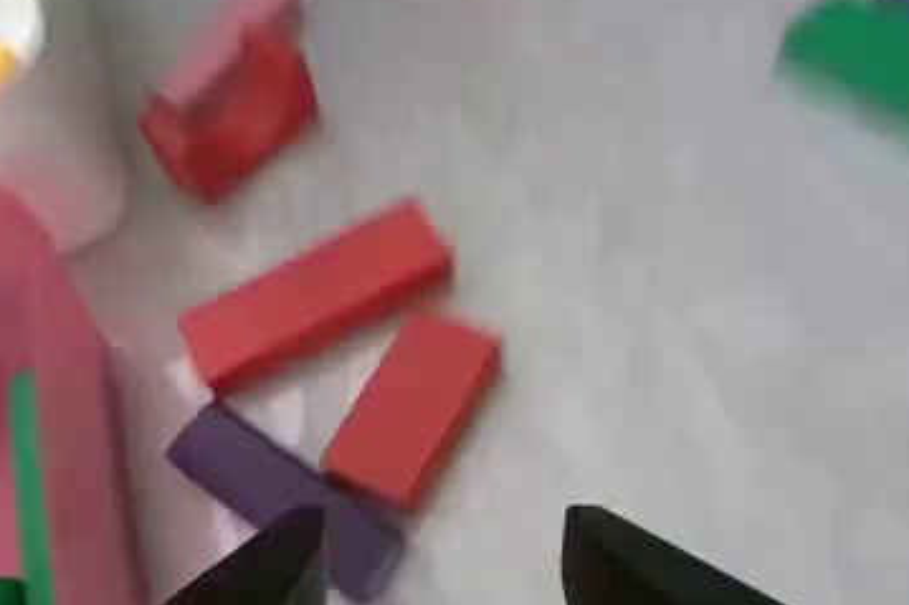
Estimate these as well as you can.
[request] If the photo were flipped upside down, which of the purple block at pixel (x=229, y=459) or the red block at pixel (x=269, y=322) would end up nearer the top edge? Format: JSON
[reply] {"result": "the purple block"}
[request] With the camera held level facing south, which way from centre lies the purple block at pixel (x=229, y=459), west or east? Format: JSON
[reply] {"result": "east"}
